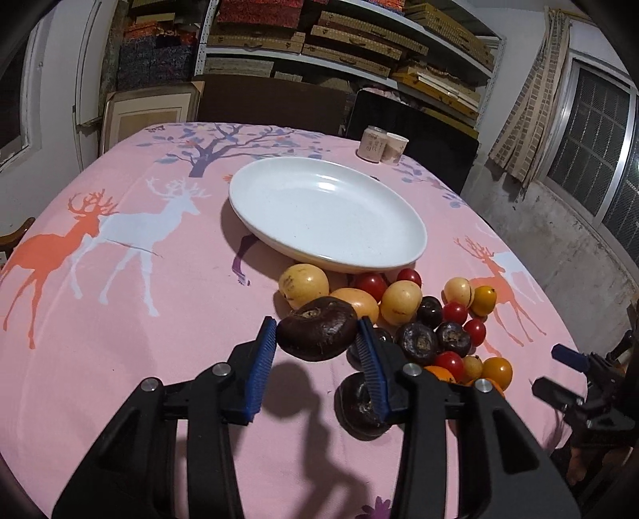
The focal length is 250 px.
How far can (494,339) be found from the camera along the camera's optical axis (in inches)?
8.98

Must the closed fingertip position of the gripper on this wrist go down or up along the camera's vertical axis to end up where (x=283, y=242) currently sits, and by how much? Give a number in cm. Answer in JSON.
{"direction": "up", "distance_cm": 5.3}

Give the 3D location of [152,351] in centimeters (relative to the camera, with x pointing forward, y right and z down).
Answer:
(13.8, -11.6, 6.3)

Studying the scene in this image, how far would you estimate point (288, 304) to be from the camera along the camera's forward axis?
0.684 ft

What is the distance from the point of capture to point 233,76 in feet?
3.299

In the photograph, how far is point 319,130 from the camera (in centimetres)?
129.3

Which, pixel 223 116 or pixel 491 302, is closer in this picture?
pixel 491 302

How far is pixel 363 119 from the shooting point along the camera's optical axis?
1205mm

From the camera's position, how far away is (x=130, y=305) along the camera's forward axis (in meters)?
0.156

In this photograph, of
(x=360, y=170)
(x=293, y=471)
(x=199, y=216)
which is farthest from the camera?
(x=360, y=170)

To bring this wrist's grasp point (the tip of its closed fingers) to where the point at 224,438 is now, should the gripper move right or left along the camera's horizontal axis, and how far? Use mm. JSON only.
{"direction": "left", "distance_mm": 24}

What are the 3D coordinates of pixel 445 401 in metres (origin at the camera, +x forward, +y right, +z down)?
(0.065, 0.044, 0.046)

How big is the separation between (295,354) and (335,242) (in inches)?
7.15

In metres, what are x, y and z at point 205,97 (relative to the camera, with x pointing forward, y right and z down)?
(1.030, -0.611, -0.915)

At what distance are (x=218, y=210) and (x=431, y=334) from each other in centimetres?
27.1

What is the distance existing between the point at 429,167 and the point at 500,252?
1.291m

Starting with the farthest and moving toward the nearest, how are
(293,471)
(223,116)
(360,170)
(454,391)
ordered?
(223,116), (360,170), (293,471), (454,391)

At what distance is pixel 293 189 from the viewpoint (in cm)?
34.7

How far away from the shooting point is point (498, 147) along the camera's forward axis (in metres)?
1.199

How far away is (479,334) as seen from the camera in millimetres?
201

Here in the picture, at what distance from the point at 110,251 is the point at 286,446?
23.5 cm

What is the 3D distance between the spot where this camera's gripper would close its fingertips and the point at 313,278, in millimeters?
63

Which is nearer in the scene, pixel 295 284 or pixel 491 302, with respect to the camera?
pixel 295 284

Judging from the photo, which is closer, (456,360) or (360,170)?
(456,360)

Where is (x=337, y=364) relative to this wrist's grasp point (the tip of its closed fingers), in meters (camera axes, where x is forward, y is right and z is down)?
(0.045, 0.017, 0.042)

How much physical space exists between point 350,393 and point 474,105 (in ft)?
6.368

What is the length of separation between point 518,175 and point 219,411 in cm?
169.1
